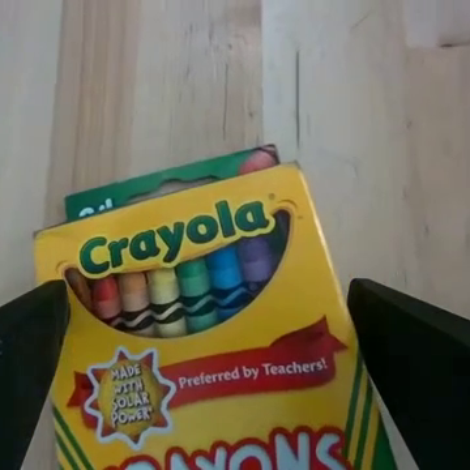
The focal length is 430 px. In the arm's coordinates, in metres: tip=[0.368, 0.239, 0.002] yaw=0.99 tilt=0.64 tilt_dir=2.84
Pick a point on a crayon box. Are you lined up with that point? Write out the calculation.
Crayon box: pixel (200, 341)
Going straight down, the gripper lands at: (219, 305)
Error right in the image ≈ -0.004 m
Error up in the image ≈ -0.009 m
Image right, in the arm's axes = (cos(yaw), sin(yaw)) = (cos(0.99), sin(0.99)) = (0.549, 0.836)
Image up, in the arm's axes = (-sin(yaw), cos(yaw)) = (-0.836, 0.549)
Move = error right * image right + error up * image up = -0.004 * (0.549, 0.836) + (-0.009) * (-0.836, 0.549) = (0.005, -0.008) m
Goal = tip + move = (0.368, 0.239) + (0.005, -0.008) = (0.373, 0.231) m
Length of the move = sqrt(0.005^2 + (-0.008)^2) = 0.009 m
Lined up (within 0.02 m)? 0.009 < 0.02, so yes
